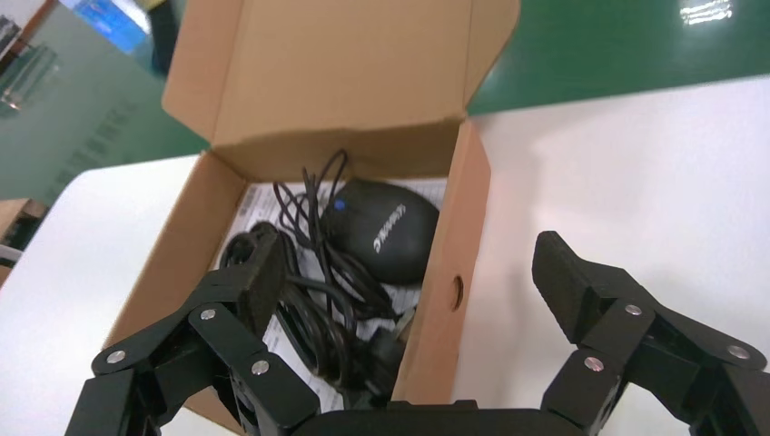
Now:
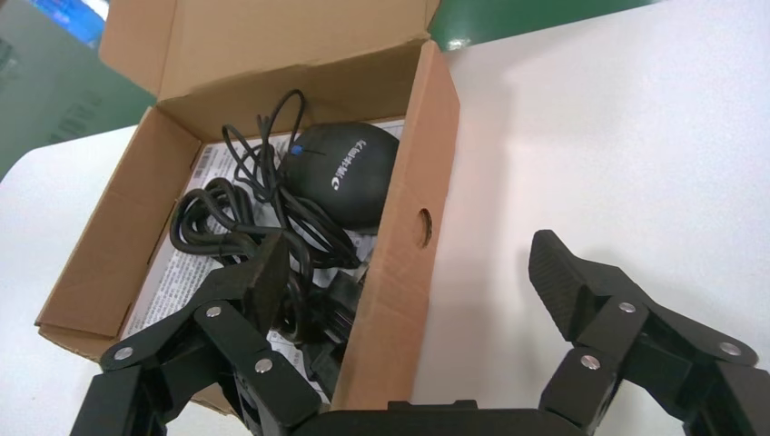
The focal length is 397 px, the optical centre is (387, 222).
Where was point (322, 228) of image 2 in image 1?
[359, 280]
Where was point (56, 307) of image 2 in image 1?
[118, 335]
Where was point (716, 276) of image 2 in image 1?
hidden
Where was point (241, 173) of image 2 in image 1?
[285, 219]
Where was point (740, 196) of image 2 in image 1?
[751, 283]
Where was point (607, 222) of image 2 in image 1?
hidden
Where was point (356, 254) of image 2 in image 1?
[392, 306]
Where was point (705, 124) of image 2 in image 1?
[719, 211]
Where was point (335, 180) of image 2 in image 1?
[377, 242]
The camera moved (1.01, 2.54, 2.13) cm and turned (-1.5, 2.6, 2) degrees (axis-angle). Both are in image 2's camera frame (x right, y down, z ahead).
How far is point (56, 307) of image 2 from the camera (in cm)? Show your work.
Same point in image 1: (118, 335)
Lens distortion: small
Corrected for the turn = (118, 335) rotated by (1.5, -2.6, -2) degrees = (97, 337)
Shift in x = 97 - 56 = 41 px
Pixels from centre = 97 - 387 = -290 px
Depth = (focal length * move right - pixels from centre * move ahead) / shift = (397 * 1.01 - (-290) * 2.13) / 41 = (400.97 - (-617.7)) / 41 = 1018.67 / 41 = 24.8 cm
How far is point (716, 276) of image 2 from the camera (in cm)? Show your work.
Same point in image 1: hidden, so can't triangulate
Depth by eye ≈ 14.2 cm
